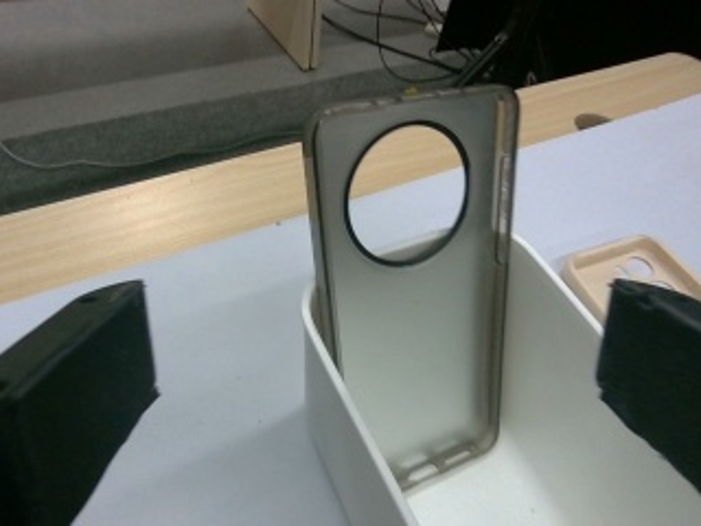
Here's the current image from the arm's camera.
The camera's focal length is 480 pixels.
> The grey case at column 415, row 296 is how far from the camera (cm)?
roughly 18.5 cm
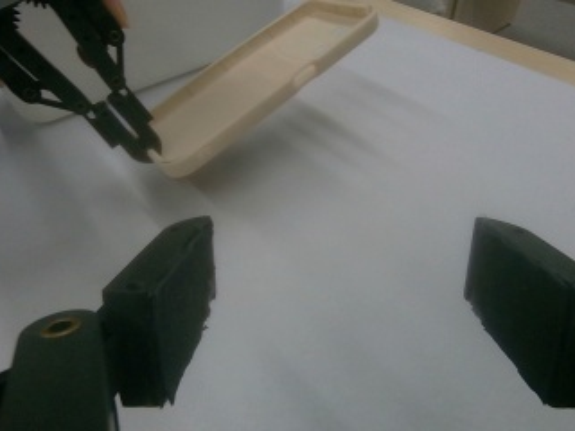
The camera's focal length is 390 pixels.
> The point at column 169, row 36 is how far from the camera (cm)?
roughly 34.4 cm
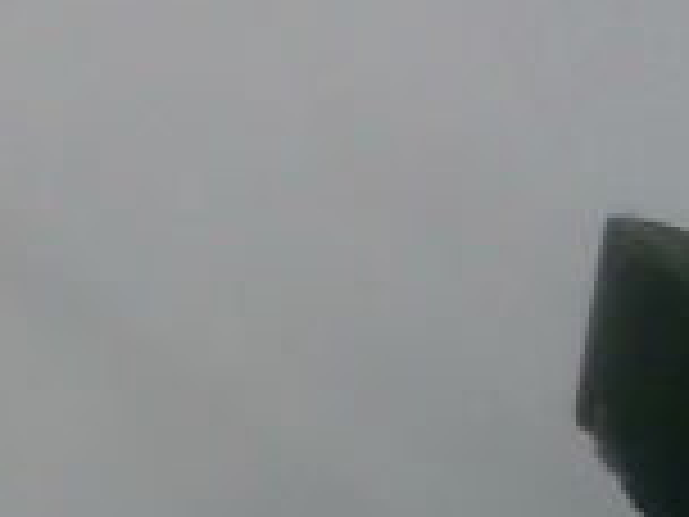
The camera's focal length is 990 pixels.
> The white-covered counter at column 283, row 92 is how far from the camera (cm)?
roughly 32.3 cm
